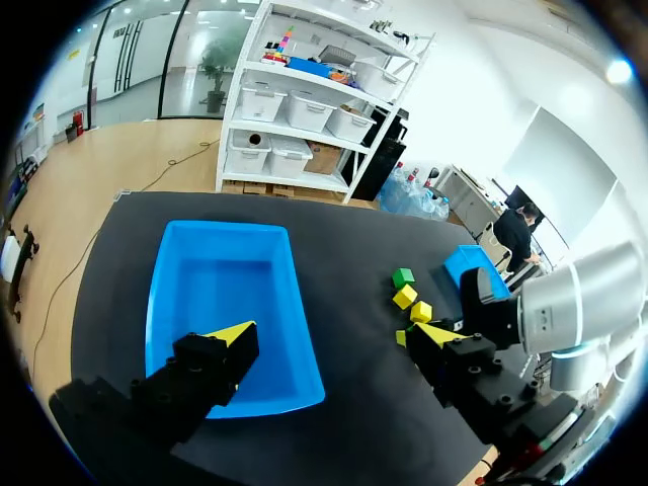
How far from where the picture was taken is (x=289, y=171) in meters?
1.500

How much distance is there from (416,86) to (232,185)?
192.8 centimetres

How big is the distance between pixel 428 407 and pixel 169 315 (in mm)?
404

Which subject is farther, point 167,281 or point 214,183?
point 214,183

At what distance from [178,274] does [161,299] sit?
0.245ft

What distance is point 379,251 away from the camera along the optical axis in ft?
1.514

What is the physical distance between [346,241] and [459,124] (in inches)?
99.93

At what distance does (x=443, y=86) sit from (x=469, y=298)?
94.95 inches

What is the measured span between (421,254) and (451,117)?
2.284 m

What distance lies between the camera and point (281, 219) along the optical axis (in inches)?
16.00

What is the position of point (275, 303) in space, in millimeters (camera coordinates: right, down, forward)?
(-81, 78, 285)

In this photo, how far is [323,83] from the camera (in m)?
1.046

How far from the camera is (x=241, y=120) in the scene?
1.051m

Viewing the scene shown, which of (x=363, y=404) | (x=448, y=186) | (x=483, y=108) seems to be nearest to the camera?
(x=363, y=404)

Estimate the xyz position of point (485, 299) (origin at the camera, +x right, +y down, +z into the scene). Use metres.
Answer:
(0.188, 0.064, 0.211)

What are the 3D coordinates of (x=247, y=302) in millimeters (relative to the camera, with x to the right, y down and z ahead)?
(-118, 75, 269)

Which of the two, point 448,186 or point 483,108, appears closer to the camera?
point 483,108

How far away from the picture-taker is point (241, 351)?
0.088 m

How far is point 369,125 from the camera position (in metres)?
1.370

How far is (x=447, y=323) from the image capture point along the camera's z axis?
23.5 cm

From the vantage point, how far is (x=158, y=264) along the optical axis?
179 mm

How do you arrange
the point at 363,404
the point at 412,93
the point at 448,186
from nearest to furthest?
the point at 363,404 < the point at 412,93 < the point at 448,186
